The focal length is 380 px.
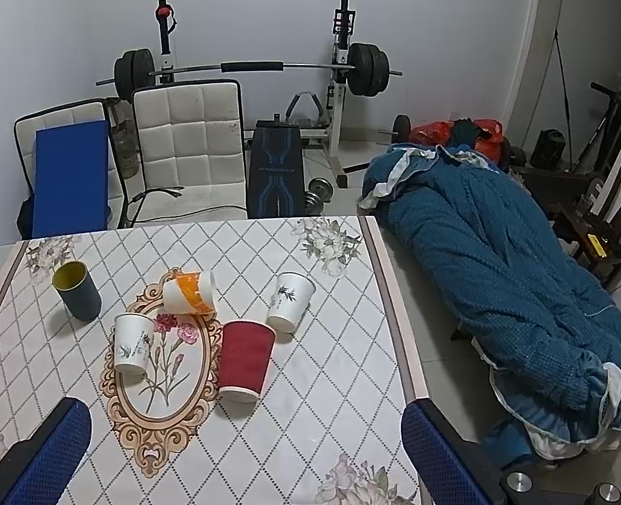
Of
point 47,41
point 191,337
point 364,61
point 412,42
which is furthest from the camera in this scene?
point 412,42

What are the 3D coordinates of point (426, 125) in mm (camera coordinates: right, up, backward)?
(910, 976, -2673)

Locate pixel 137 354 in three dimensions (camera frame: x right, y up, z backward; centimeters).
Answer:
(-27.3, -16.0, -53.5)

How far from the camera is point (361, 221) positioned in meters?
0.896

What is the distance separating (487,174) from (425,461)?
196.7 cm

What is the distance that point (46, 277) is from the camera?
26.77 inches

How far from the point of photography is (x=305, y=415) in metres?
0.549

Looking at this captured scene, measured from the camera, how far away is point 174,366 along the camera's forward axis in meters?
0.580

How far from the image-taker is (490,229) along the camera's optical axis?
1.518 meters

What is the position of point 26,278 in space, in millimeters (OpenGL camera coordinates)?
(-634, -44, -670)

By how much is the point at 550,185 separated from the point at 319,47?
6.918 feet

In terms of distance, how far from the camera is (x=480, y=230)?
154.1 centimetres

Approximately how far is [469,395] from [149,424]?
4.289ft

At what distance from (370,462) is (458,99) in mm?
2743

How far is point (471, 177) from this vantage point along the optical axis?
1.715 m

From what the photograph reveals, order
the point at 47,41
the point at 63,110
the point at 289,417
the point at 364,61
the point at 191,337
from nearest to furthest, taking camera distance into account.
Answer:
the point at 289,417 → the point at 191,337 → the point at 63,110 → the point at 47,41 → the point at 364,61

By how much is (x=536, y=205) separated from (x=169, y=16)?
2120mm

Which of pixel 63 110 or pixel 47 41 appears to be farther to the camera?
pixel 47 41

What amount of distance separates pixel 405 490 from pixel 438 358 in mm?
1104

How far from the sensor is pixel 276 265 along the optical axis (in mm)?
766

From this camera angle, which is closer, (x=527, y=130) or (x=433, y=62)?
(x=433, y=62)

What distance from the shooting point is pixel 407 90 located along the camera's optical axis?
246.6cm

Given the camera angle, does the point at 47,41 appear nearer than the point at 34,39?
No
